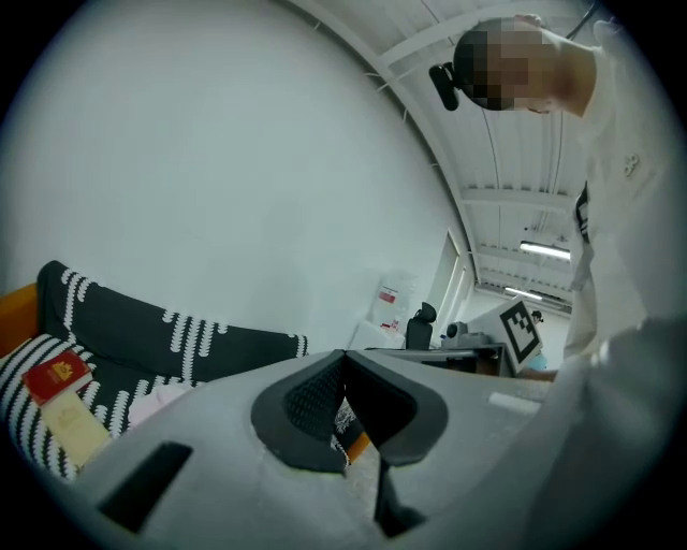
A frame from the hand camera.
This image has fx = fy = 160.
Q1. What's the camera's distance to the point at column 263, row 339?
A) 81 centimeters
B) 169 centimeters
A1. A

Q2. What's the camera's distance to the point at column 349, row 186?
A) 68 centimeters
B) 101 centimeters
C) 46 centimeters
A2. B

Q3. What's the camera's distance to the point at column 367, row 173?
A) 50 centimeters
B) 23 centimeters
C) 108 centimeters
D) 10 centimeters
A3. C

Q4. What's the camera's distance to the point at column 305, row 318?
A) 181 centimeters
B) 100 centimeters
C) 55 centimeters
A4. B

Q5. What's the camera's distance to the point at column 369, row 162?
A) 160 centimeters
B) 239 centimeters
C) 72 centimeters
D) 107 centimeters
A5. D

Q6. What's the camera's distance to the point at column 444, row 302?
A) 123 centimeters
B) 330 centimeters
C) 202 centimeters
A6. B

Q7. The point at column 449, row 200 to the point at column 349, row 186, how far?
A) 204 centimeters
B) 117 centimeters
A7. A

